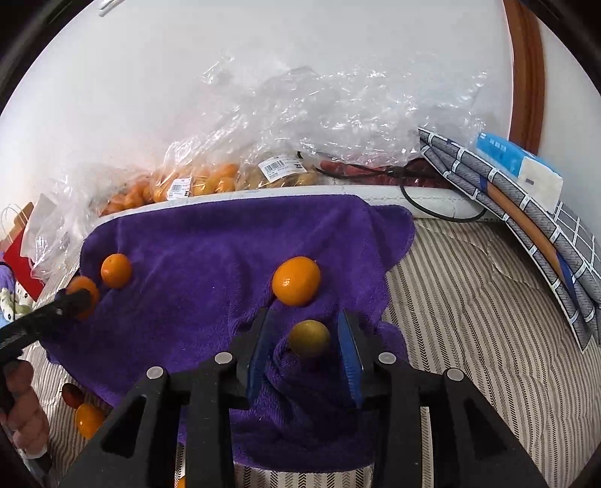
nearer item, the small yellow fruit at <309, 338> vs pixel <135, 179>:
the small yellow fruit at <309, 338>
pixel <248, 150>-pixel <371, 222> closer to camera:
pixel <371, 222>
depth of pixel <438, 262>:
18.7 centimeters
